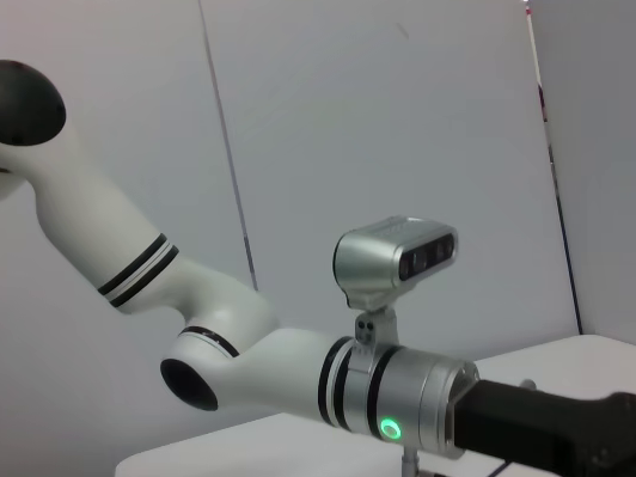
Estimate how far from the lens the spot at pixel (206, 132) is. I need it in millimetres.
About 834 mm.
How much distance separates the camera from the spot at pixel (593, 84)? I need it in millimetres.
About 841 mm.
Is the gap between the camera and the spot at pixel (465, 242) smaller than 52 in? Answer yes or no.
Yes.
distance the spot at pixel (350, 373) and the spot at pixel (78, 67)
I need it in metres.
About 0.520 m.
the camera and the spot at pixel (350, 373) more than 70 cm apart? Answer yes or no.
No.
